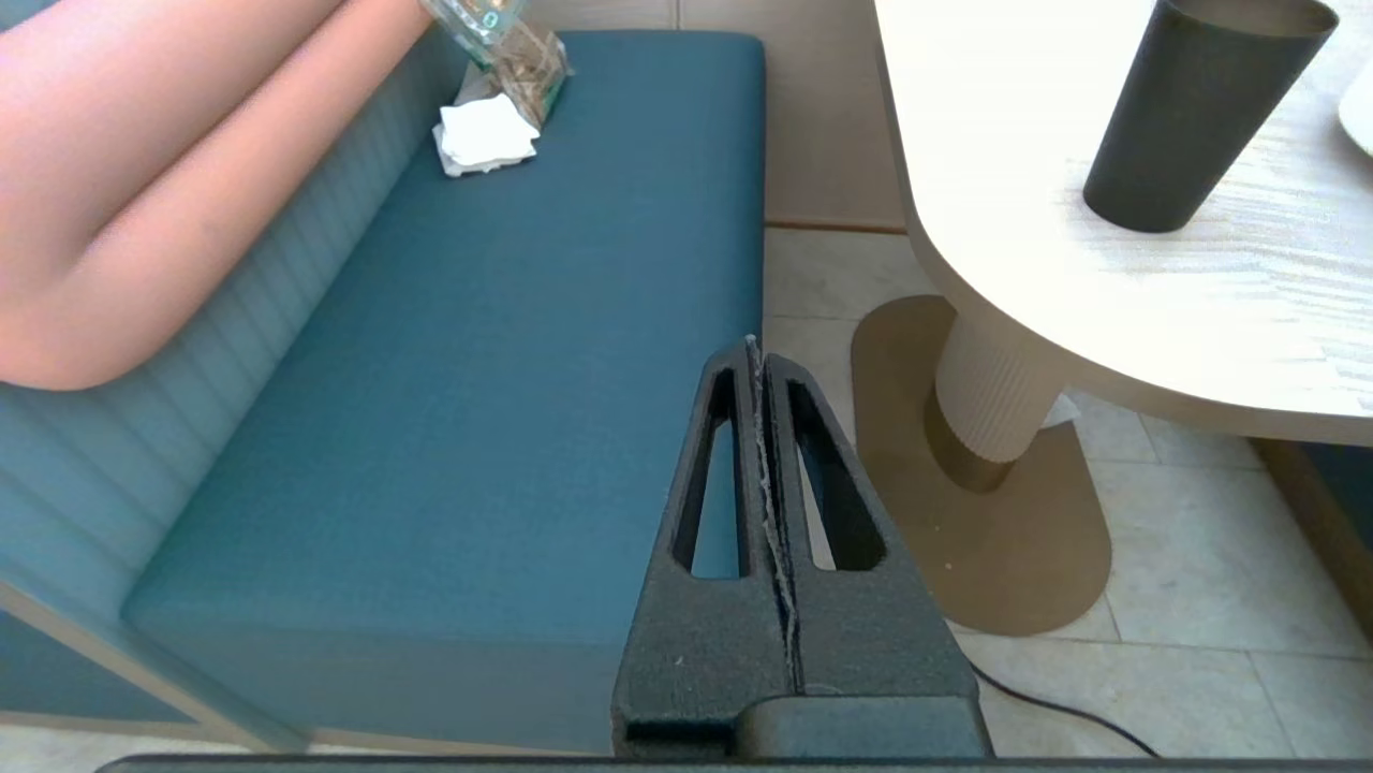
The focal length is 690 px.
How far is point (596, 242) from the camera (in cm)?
92.3
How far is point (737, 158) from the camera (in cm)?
107.2
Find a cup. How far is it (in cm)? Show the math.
Location: (1201, 112)
Opposite edges: (1136, 53), (1250, 139)
Apparent size = √((1250 − 1136)² + (139 − 53)²) = 143 px
True size ≈ 7.8 cm
Depth = focal length × true size ÷ apparent size = 690 × 7.8 ÷ 143 = 37.6 cm
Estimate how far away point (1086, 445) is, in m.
1.309
